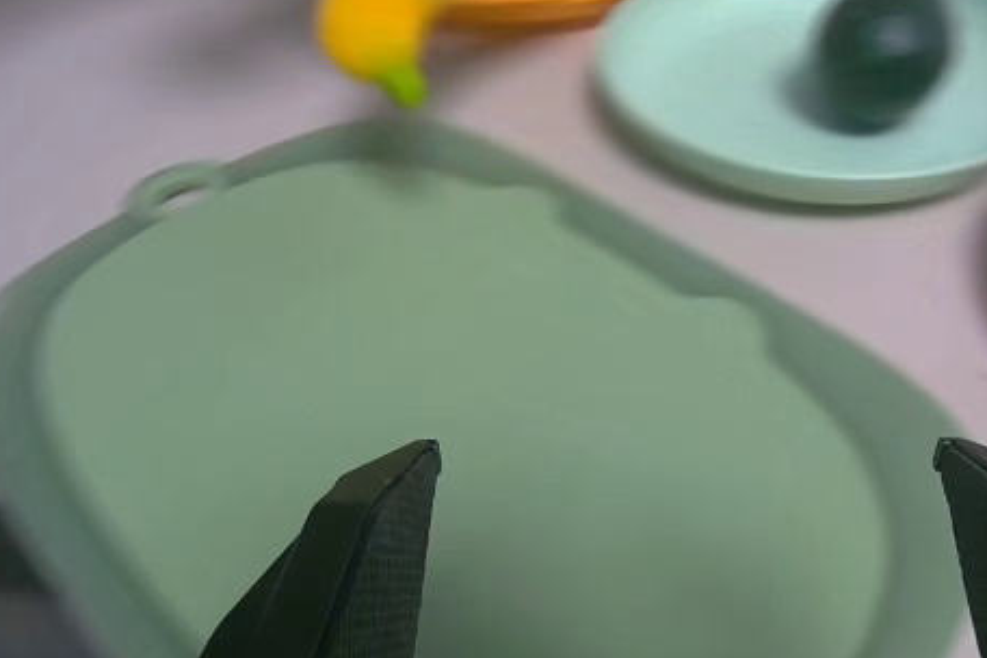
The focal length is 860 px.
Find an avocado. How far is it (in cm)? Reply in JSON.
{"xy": [882, 57], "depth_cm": 32.5}
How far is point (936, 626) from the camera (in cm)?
21.7
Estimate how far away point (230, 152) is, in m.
0.368
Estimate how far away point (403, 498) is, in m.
0.111
